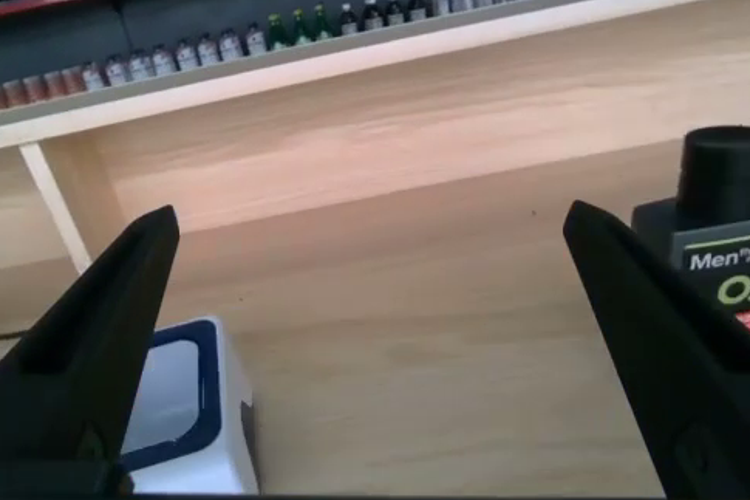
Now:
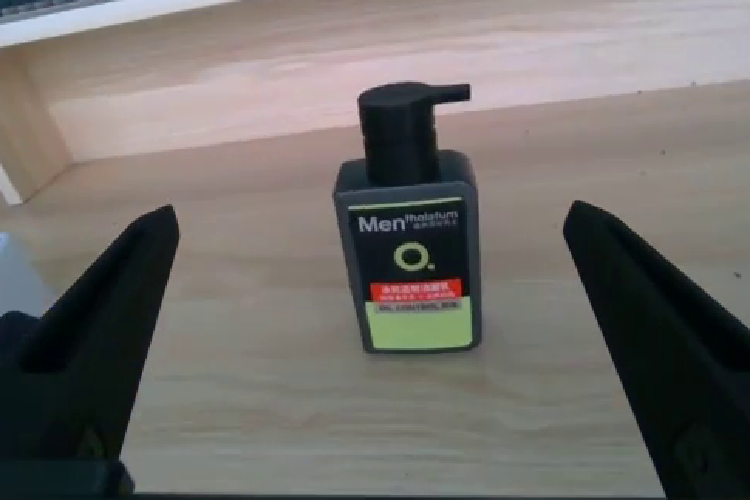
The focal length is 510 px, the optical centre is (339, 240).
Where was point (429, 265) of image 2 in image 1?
[749, 296]
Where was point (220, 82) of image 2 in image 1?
[314, 148]
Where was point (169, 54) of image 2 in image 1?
[263, 122]
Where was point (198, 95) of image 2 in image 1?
[290, 161]
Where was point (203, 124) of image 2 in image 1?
[291, 191]
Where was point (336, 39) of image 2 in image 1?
[435, 100]
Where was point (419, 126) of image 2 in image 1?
out of view
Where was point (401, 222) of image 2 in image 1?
[734, 256]
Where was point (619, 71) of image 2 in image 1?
[682, 118]
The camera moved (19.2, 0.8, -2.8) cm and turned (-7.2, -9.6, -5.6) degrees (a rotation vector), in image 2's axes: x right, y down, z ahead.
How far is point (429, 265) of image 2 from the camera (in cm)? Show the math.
Match in image 1: (749, 296)
Lens distortion: small
With the camera's turn undone = (749, 296) rotated by (7.2, 9.6, 5.6) degrees = (901, 286)
Parallax in x = 901 - 429 = 472 px
Pixels from centre = 901 - 339 = 562 px
Depth = (focal length · move right - pixels from centre · move ahead) / parallax = (510 · 19.2 - 562 · (-2.8)) / 472 = (9792 - (-1573.6)) / 472 = 11365.6 / 472 = 24.1 cm
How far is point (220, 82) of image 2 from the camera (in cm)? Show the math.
Match in image 1: (314, 148)
Lens distortion: small
With the camera's turn undone = (314, 148) rotated by (7.2, 9.6, 5.6) degrees = (413, 81)
Parallax in x = 413 - 220 = 193 px
Pixels from centre = 413 - 339 = 74 px
Depth = (focal length · move right - pixels from centre · move ahead) / parallax = (510 · 19.2 - 74 · (-2.8)) / 193 = (9792 - (-207.2)) / 193 = 9999.2 / 193 = 51.8 cm
